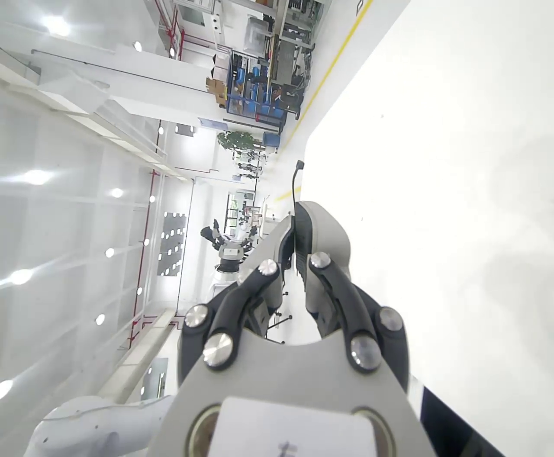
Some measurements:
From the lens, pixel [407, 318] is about 268 mm away.
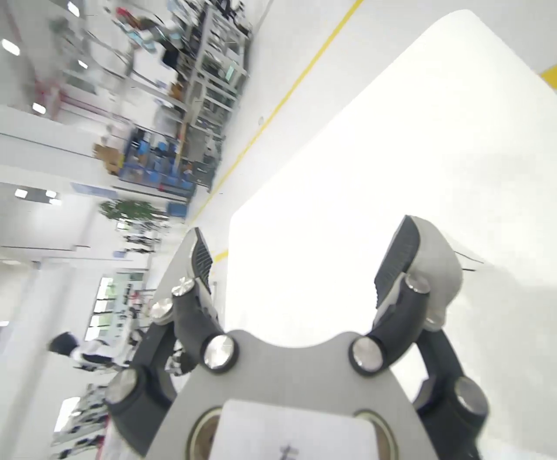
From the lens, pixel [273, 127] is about 2404 mm away.
